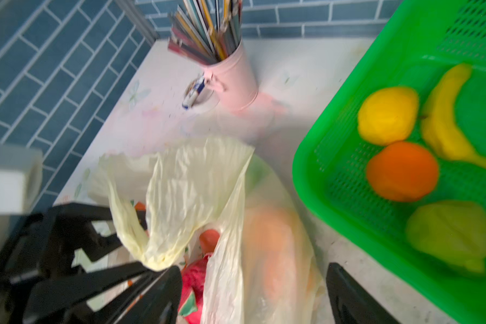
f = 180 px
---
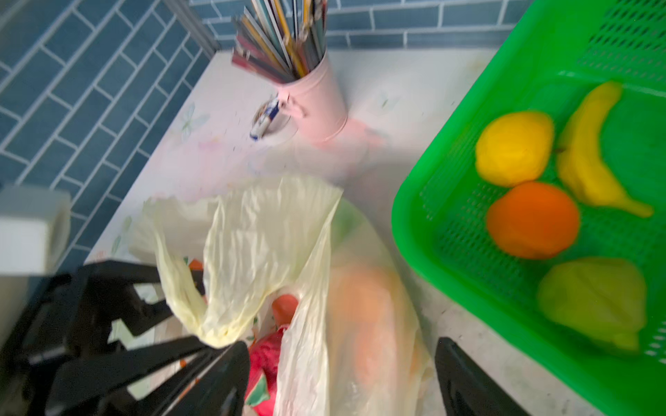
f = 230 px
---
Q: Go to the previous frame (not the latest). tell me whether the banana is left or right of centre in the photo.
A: right
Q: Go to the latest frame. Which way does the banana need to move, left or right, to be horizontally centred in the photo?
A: left
